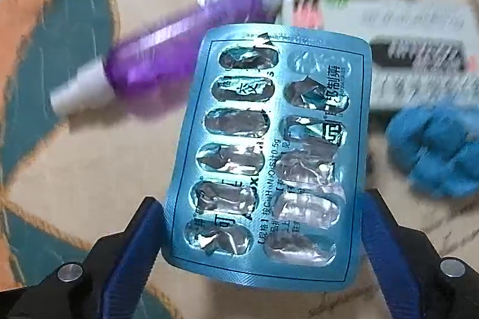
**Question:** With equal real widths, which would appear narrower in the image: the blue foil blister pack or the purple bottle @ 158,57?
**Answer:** the purple bottle

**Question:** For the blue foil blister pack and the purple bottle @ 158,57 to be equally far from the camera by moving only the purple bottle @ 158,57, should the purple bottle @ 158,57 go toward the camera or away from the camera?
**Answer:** toward the camera

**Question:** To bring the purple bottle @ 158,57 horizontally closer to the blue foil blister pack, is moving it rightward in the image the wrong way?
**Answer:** no

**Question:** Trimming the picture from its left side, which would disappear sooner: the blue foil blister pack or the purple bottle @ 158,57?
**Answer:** the purple bottle

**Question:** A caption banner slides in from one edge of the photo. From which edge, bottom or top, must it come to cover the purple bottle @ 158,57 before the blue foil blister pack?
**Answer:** top

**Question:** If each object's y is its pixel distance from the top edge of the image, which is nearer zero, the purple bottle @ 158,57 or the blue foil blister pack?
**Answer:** the purple bottle

